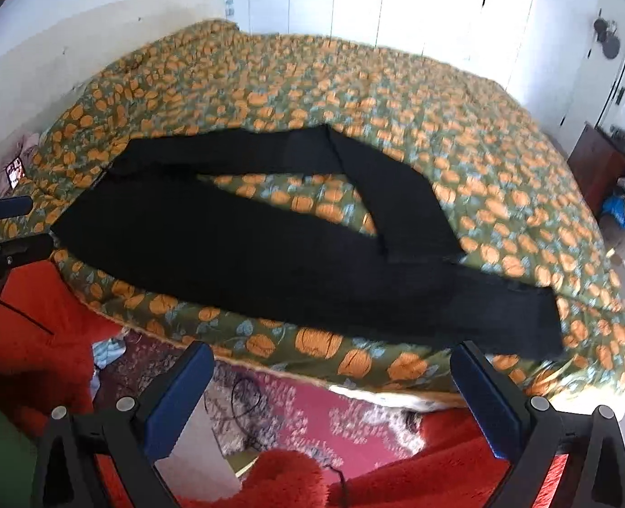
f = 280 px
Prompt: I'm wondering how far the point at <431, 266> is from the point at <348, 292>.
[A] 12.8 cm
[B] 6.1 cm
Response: [A] 12.8 cm

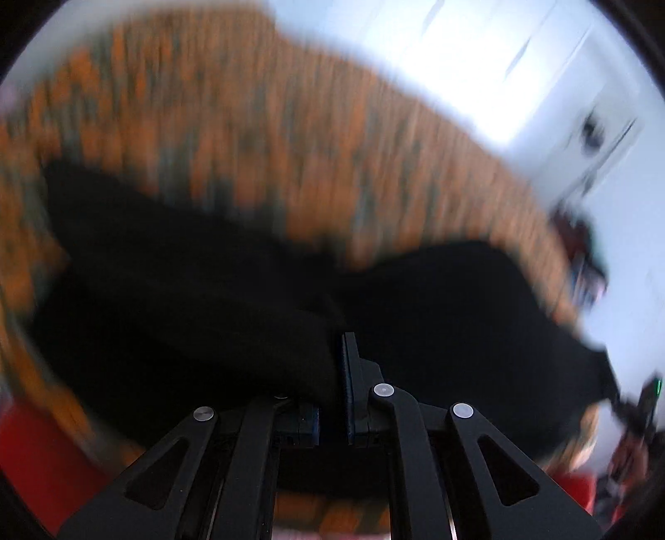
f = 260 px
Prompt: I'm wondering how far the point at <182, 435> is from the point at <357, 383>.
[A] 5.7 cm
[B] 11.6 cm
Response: [A] 5.7 cm

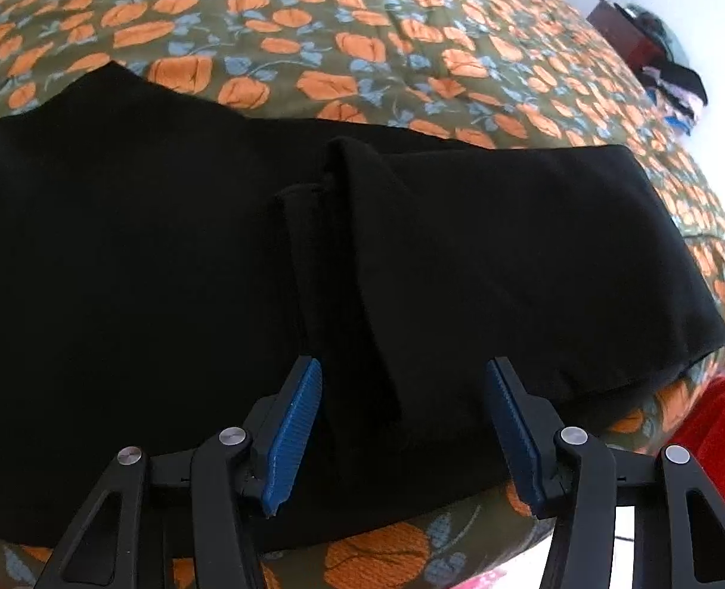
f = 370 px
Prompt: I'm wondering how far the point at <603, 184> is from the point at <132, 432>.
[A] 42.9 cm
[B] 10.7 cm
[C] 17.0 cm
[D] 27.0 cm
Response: [D] 27.0 cm

